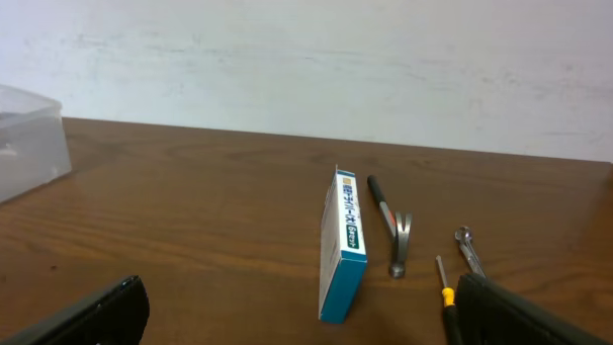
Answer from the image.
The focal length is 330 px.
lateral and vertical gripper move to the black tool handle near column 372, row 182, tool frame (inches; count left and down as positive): [-4.2, 4.7]
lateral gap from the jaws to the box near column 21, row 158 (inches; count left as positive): 12.9
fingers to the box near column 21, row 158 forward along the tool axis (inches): 11.4
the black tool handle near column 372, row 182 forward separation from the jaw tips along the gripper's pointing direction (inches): 13.4
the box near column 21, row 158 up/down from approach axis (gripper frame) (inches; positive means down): 2.6
